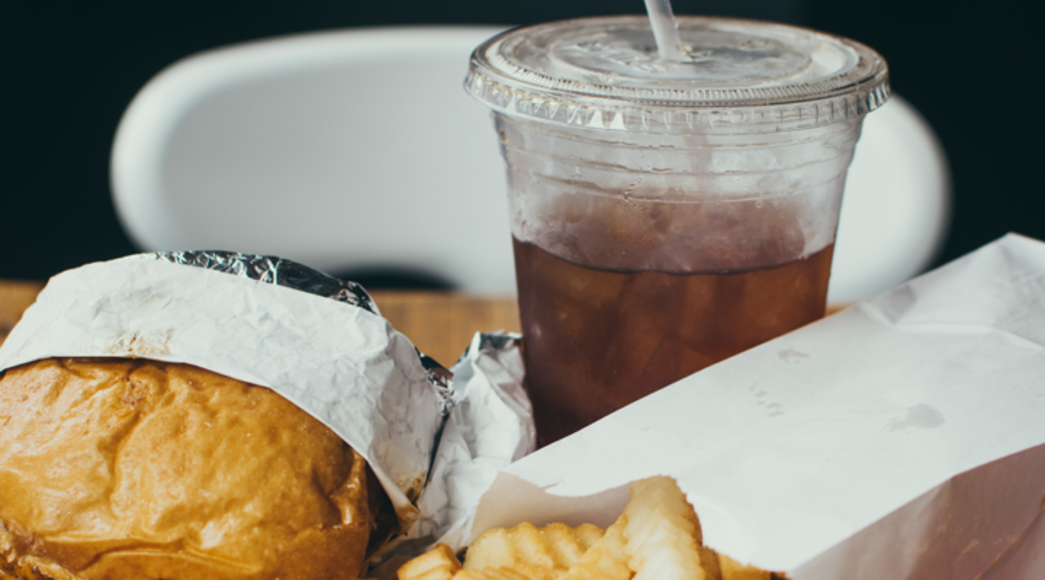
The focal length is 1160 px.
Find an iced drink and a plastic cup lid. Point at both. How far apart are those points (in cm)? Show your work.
Iced drink: at (666, 195), depth ≈ 27.3 cm
Plastic cup lid: at (682, 89), depth ≈ 26.0 cm
Offset in the image plane ≈ 2.3 cm
Depth offset = 27.3 - 26.0 = 1.3 cm
Distance = √(offset in the image plane² + depth offset²) = √(2.3² + 1.3²) = 2.6 cm
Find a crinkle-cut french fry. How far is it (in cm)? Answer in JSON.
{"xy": [531, 548], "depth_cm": 24.8}
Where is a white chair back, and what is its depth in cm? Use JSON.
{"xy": [414, 166], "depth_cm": 57.1}
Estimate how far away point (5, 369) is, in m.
0.25
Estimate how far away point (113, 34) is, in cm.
67.5
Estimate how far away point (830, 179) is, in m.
0.29
